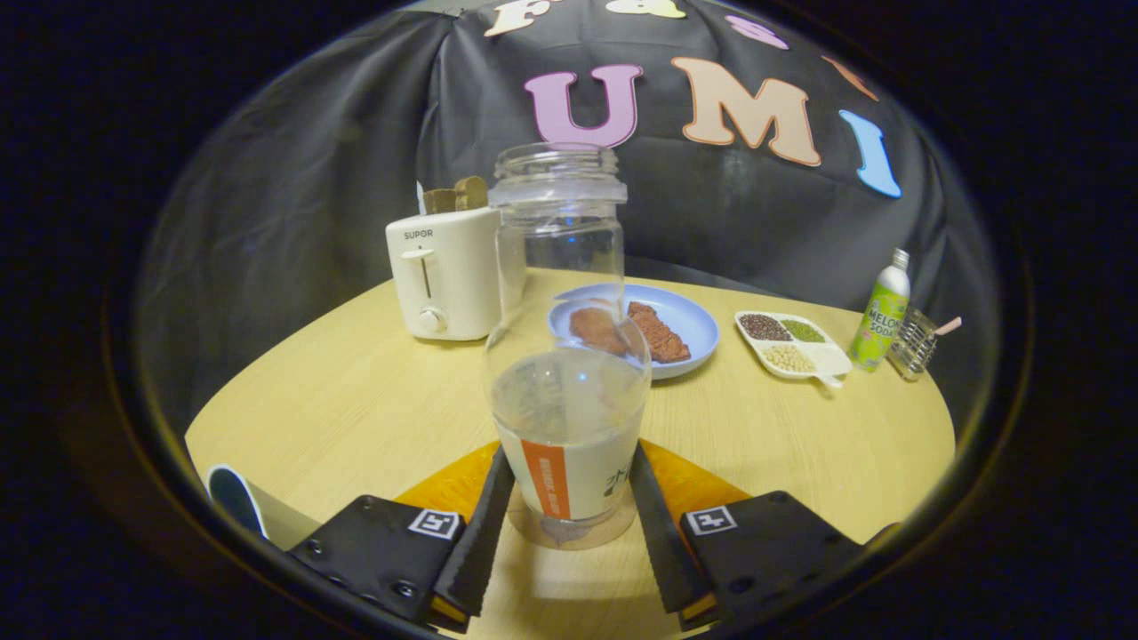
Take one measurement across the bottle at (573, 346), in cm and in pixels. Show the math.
Physical span ≈ 5.4 cm
Edges: (486, 346), (646, 346)
Span in the image = 646 - 486 = 160 px
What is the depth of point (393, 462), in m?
0.174
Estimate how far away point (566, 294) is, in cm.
8.2
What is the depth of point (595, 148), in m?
0.070
